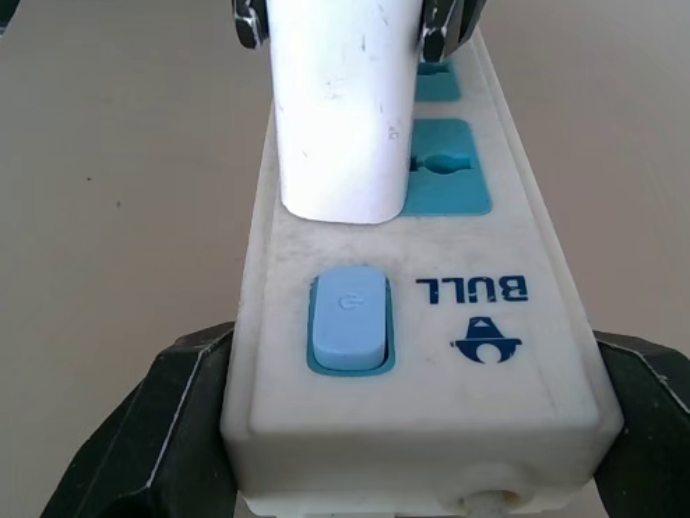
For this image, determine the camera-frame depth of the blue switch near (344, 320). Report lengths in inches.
3.2 in
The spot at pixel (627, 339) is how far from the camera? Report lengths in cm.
8.2 cm
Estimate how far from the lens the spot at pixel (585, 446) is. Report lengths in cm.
7.4 cm
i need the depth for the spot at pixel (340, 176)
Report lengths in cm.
9.4 cm
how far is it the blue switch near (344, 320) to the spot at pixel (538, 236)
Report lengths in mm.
40 mm
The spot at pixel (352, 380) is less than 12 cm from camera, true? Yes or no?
yes
